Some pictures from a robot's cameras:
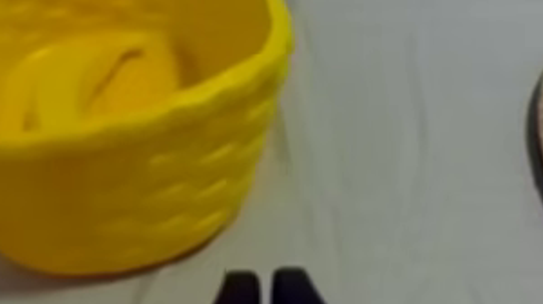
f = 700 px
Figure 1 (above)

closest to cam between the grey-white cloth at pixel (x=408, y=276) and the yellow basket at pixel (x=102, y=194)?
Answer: the yellow basket
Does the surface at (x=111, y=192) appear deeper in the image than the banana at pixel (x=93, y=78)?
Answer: no
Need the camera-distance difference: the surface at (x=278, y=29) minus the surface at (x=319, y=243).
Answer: about -7.8 centimeters
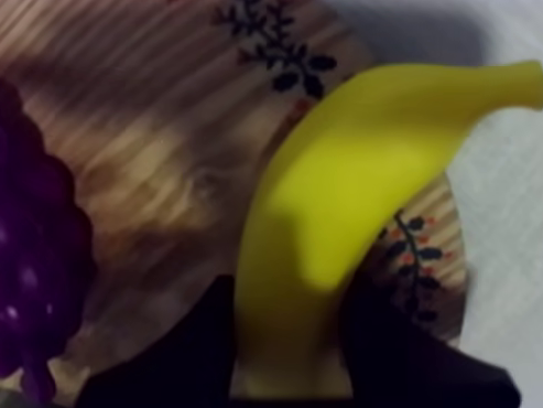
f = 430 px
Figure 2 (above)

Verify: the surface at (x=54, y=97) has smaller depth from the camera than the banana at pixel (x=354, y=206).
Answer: no
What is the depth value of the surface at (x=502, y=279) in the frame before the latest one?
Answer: about 34.2 centimeters
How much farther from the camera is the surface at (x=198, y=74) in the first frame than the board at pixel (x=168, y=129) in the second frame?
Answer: 31.8 centimeters
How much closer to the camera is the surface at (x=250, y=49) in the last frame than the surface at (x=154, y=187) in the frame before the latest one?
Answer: 16.5 centimeters
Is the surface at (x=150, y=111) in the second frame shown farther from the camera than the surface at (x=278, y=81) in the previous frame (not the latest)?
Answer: no
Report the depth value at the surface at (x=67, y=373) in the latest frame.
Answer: about 17.9 centimeters
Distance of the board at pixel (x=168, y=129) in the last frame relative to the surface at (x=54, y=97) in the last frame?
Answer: about 4.4 centimeters
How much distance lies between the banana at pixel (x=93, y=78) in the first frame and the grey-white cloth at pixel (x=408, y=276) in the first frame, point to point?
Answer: about 24.1 centimeters
